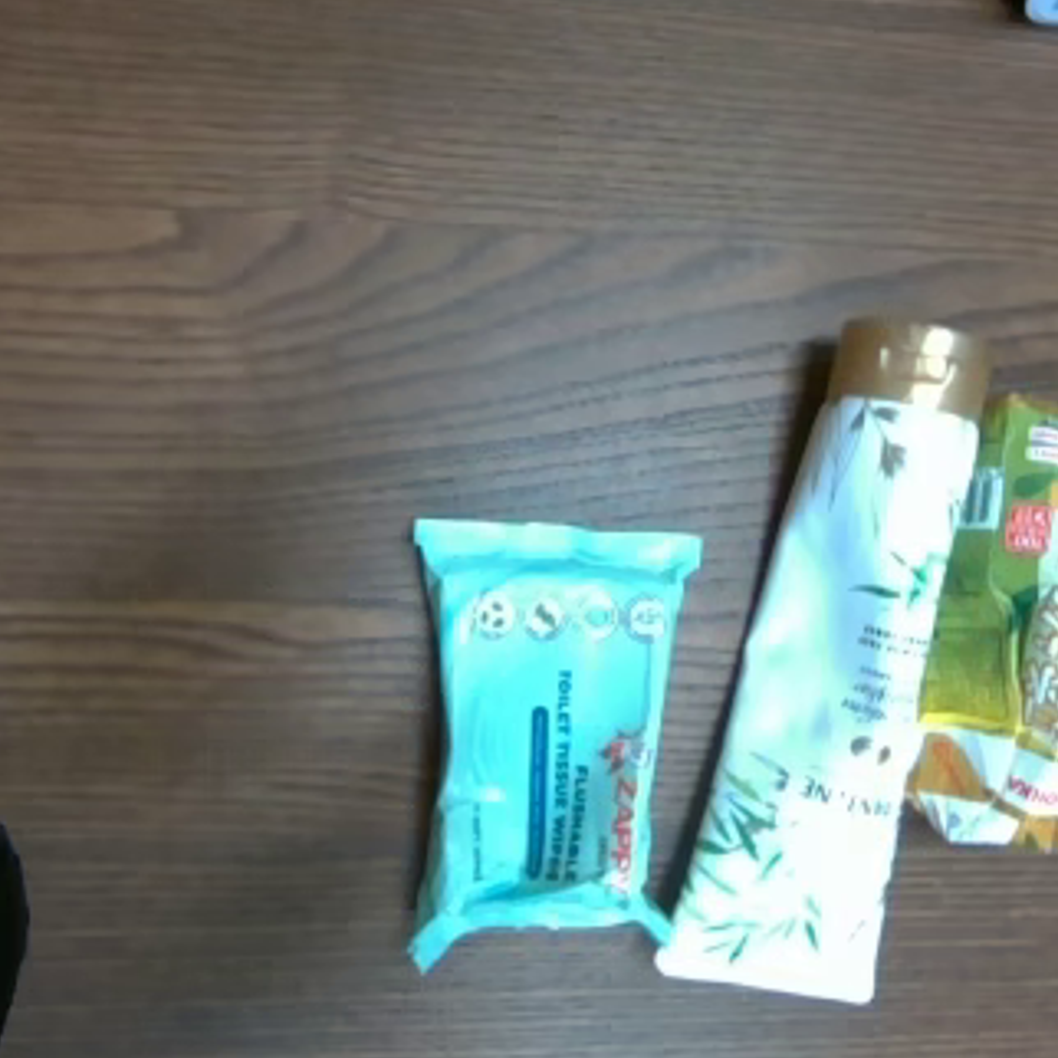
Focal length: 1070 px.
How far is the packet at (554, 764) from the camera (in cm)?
31.2
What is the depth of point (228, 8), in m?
0.343
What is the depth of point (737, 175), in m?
0.364
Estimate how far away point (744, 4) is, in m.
0.370
